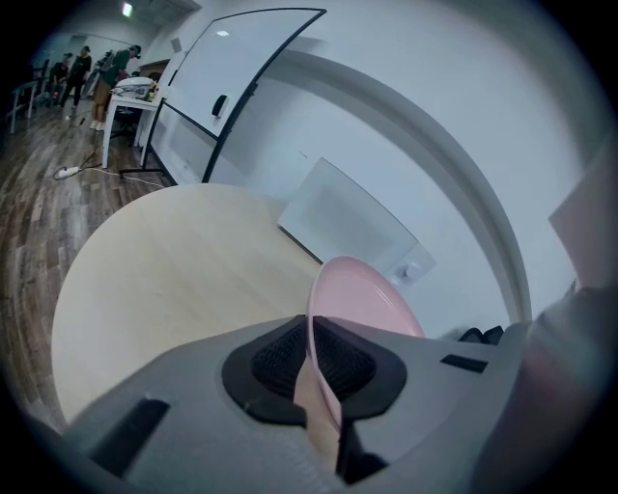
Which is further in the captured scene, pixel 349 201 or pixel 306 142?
pixel 306 142

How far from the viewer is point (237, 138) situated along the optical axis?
0.84 meters

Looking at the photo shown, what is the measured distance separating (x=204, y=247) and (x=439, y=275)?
3.584ft

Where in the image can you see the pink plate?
(363, 299)

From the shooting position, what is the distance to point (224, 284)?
0.715 ft

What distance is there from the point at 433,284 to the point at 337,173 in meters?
0.88

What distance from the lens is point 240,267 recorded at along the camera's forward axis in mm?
262

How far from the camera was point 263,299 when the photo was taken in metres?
0.25

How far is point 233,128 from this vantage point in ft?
2.71

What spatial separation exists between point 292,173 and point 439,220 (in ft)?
2.84

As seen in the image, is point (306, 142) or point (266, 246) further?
point (306, 142)

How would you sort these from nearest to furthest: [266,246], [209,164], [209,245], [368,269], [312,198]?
1. [368,269]
2. [209,245]
3. [266,246]
4. [312,198]
5. [209,164]

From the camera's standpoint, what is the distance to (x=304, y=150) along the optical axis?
740 millimetres

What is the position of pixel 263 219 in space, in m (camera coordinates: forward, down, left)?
(0.443, -0.078, 0.142)

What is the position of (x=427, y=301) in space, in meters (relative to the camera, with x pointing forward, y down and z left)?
(0.750, 0.370, -0.763)

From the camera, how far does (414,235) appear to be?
68.7cm

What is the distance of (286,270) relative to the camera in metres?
0.34
